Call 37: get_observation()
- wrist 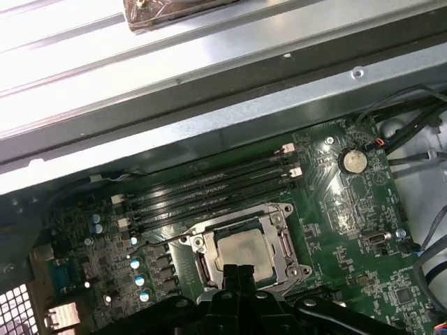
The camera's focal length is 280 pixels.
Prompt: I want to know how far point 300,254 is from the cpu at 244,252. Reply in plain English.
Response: About 49 mm.

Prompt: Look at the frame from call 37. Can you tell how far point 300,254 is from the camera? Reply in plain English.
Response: Point 300,254 sits about 238 mm away.

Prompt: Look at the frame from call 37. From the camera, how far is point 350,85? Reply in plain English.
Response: 95 mm or so.

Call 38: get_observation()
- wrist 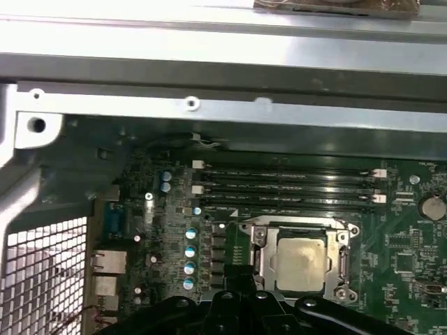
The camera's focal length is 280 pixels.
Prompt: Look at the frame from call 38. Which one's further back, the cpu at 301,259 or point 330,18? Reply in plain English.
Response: Point 330,18 is the more distant one.

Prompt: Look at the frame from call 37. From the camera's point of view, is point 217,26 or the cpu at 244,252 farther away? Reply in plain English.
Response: Probably point 217,26.

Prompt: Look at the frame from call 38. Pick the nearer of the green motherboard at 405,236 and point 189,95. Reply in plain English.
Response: Going with point 189,95.

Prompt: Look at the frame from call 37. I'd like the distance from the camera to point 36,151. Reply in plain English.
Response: It's 95 mm away.

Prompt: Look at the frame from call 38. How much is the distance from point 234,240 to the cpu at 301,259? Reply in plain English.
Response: Somewhere around 57 mm.

